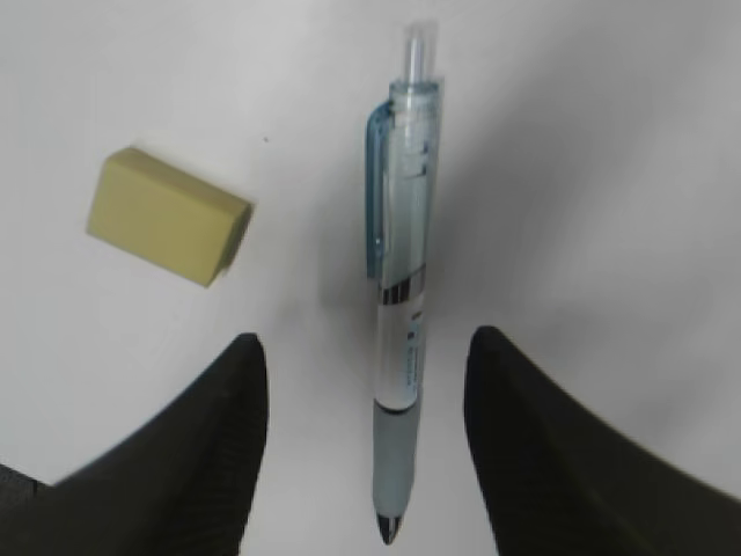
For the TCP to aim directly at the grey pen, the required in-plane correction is 0.7 cm right and 4.8 cm up.
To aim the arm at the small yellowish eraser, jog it 4.7 cm left and 3.0 cm up.
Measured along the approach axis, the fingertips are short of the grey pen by 1.5 cm.
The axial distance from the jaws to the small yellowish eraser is 2.1 cm.
